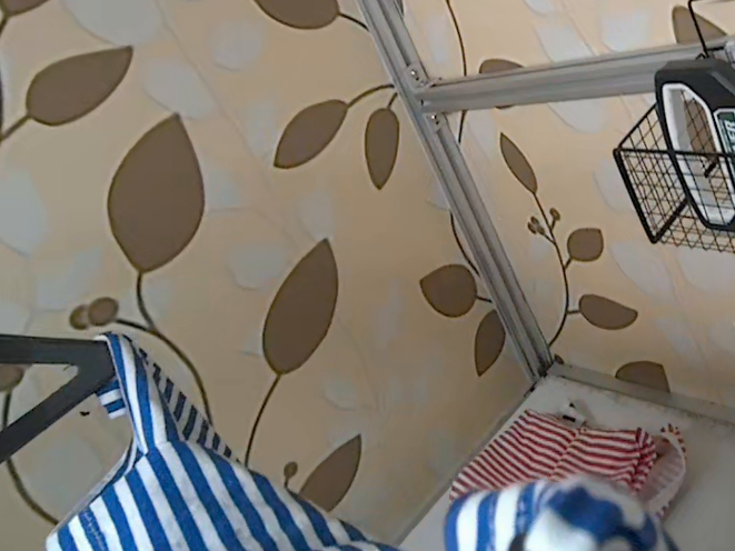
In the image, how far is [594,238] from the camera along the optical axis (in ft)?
2.934

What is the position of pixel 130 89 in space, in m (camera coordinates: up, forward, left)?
(0.190, 0.853, 0.240)

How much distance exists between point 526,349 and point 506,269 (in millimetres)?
133

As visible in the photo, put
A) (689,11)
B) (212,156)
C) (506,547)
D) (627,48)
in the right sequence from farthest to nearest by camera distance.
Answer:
(212,156) > (627,48) > (689,11) > (506,547)

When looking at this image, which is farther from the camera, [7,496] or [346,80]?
[346,80]

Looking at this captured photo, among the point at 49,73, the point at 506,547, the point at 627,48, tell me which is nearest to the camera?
the point at 506,547

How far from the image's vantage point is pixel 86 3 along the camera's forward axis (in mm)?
823

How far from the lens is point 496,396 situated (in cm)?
114.8

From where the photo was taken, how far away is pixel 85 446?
34.54 inches

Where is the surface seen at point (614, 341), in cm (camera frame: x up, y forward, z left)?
(-8.5, 98.2, -33.5)

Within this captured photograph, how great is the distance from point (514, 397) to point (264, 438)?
1.280ft

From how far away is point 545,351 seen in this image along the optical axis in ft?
3.722

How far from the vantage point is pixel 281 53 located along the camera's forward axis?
92.7cm

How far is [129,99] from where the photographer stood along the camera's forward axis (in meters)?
0.855

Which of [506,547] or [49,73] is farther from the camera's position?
[49,73]

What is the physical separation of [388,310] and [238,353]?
0.200 meters

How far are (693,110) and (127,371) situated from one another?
0.362 meters

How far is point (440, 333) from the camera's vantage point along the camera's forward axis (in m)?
1.083

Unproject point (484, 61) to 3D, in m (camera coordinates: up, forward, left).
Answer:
(0.243, 0.877, -0.143)

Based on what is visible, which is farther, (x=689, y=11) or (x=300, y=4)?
(x=300, y=4)

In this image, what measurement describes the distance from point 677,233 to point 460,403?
1.964 ft

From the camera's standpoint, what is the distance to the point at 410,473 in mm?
1082

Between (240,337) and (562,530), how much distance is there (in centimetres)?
87.1
